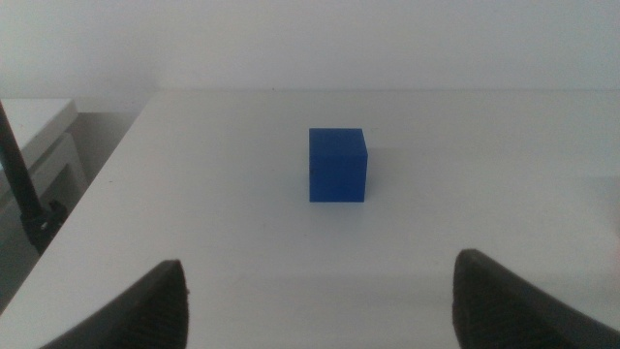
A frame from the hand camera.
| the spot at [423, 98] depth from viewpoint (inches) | 24.0 |
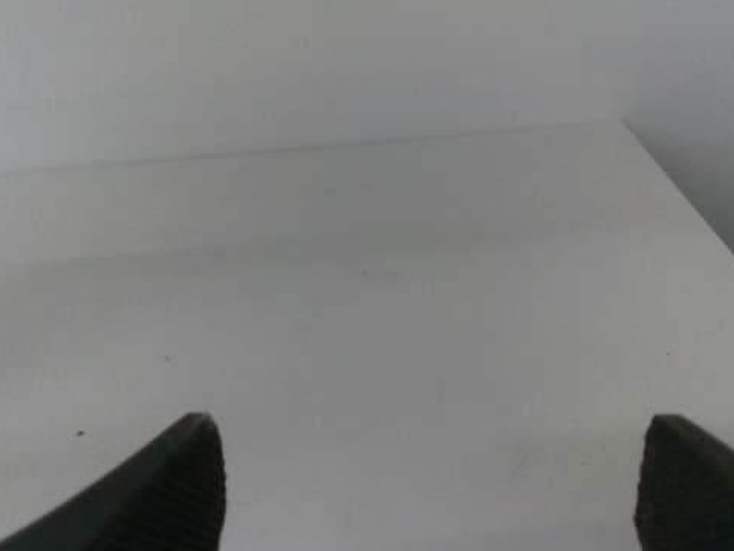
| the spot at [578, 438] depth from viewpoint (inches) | 12.7 |
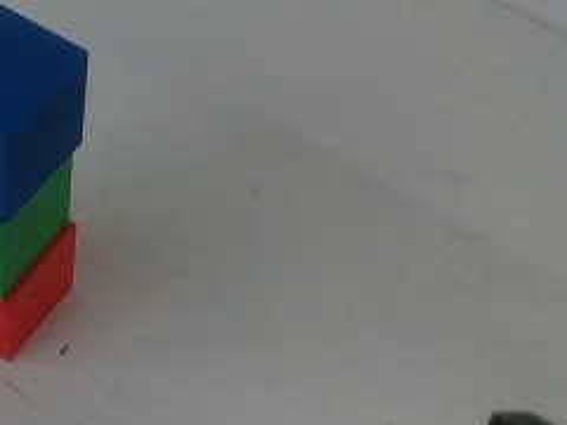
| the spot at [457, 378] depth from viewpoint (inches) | 20.0 |
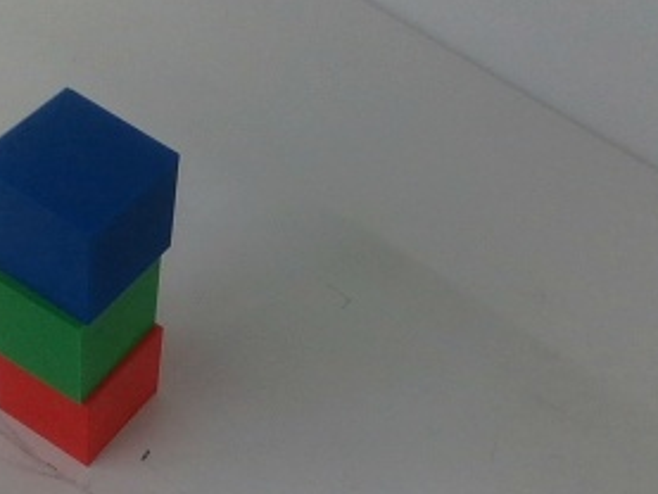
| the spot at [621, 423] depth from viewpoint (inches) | 20.8 |
